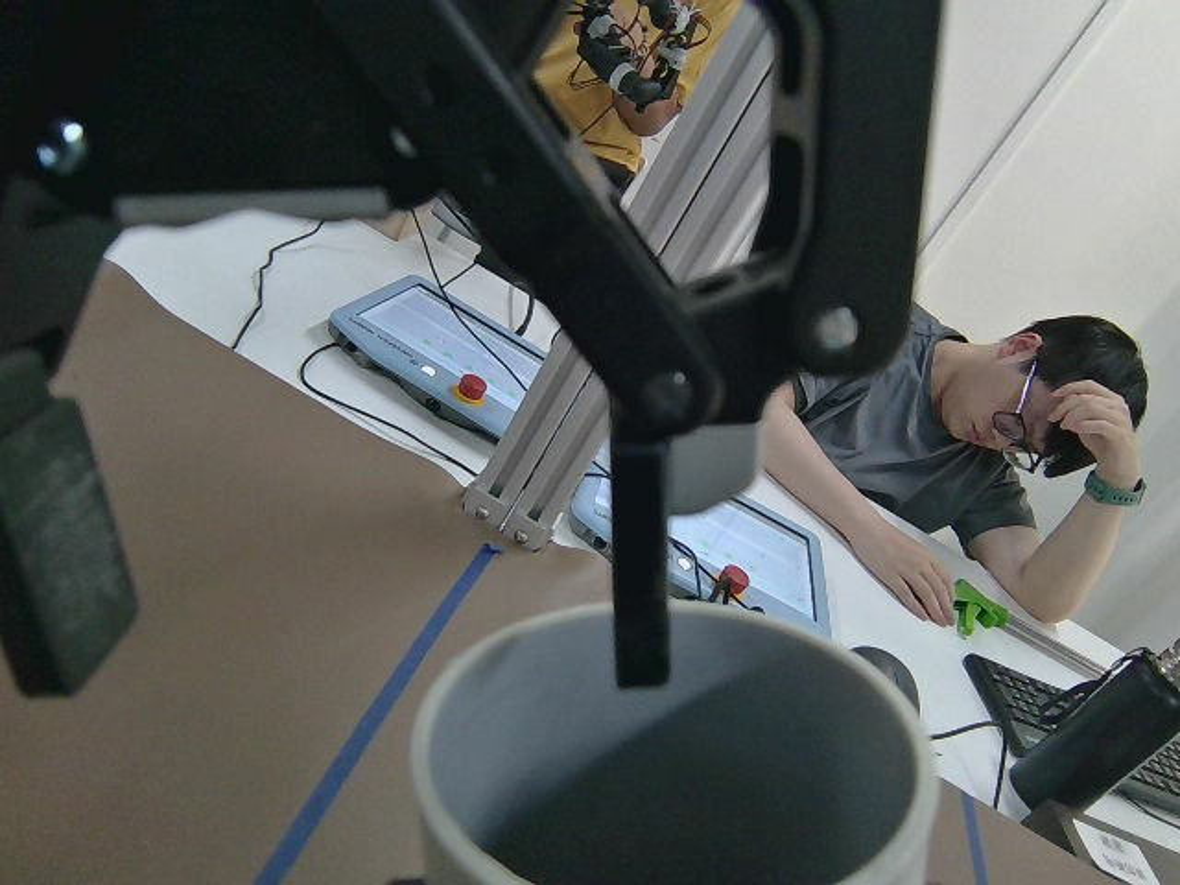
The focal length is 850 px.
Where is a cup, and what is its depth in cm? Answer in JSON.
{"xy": [777, 764], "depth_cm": 16.6}
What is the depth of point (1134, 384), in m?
1.10
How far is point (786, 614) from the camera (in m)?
0.86
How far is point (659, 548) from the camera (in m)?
0.13
